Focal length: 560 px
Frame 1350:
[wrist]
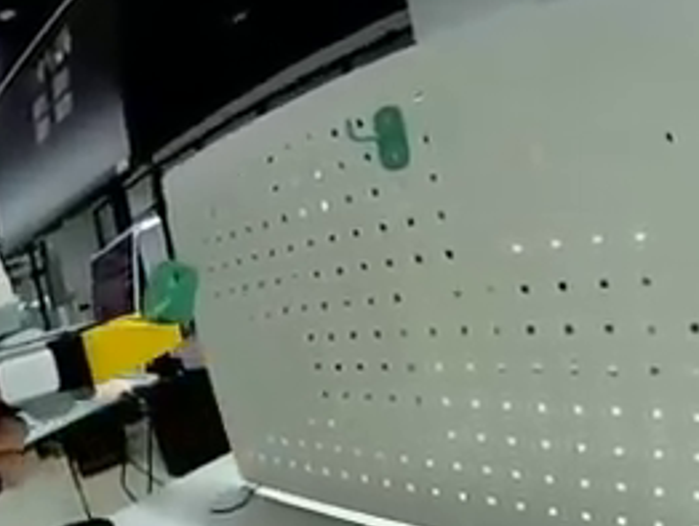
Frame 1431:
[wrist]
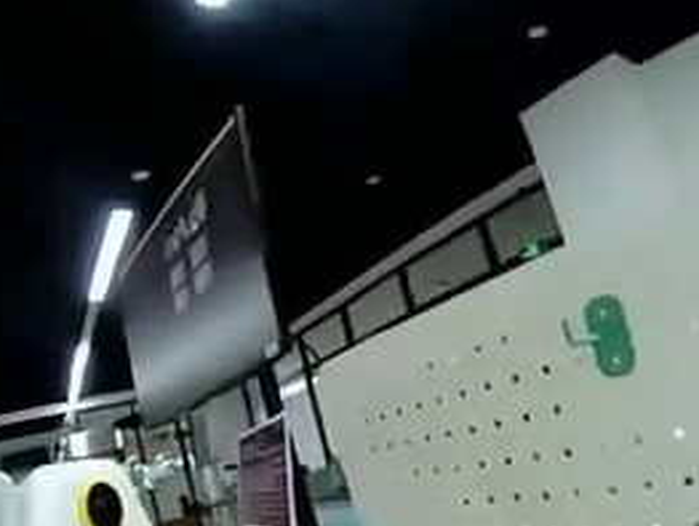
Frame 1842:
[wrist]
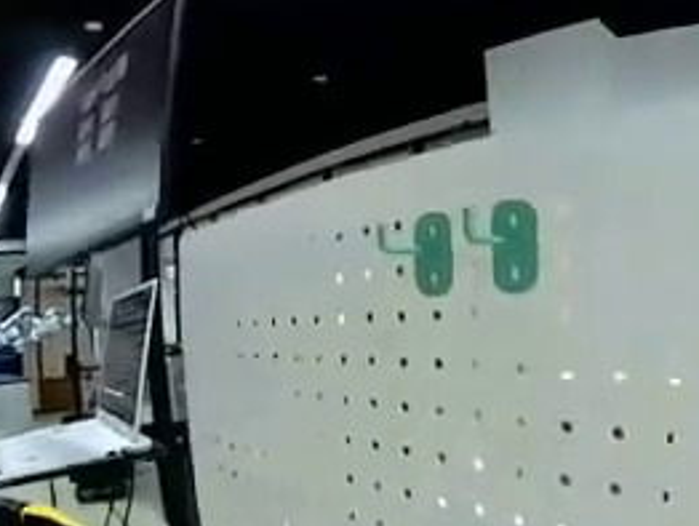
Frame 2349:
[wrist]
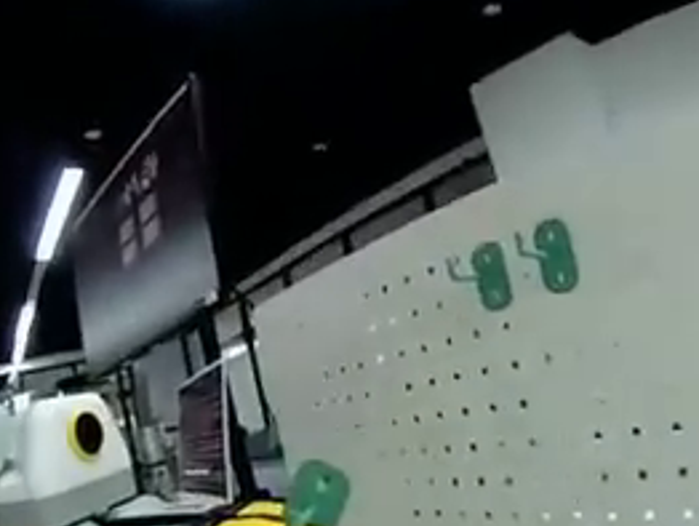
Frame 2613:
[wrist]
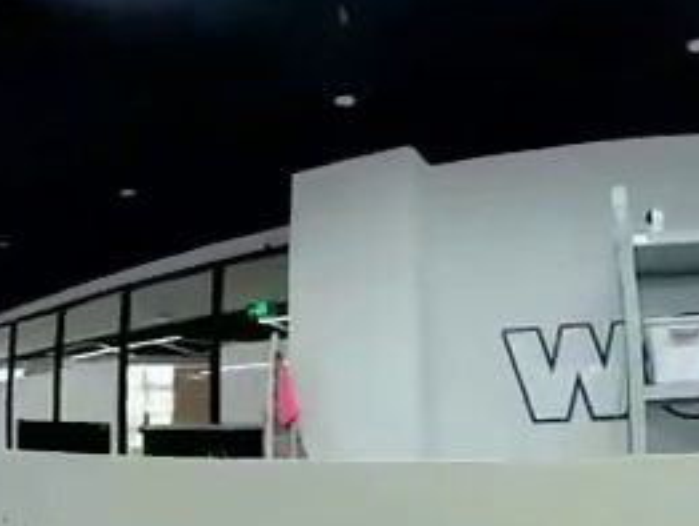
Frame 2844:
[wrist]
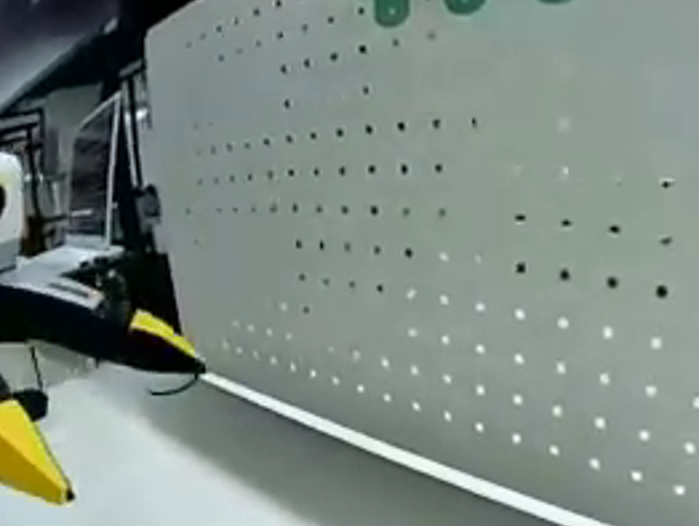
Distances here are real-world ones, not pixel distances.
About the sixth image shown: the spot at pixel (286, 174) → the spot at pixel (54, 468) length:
279 mm
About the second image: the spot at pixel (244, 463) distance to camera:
1027 mm
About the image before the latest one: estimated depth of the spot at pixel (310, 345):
2831 mm
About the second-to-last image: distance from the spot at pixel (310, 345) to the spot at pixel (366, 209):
756 mm
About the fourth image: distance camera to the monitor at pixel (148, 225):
902 mm
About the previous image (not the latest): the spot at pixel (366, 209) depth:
2929 mm
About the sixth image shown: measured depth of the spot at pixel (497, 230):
297 mm
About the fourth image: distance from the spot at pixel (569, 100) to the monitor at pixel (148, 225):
2489 mm
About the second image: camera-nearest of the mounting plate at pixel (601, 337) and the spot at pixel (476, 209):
the mounting plate at pixel (601, 337)
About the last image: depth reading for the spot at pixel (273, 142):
414 mm
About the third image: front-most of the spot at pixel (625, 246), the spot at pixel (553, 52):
the spot at pixel (625, 246)
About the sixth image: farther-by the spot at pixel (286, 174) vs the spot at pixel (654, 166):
182 mm
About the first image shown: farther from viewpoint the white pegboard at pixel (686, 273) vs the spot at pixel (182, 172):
the spot at pixel (182, 172)
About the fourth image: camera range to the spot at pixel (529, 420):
340 mm
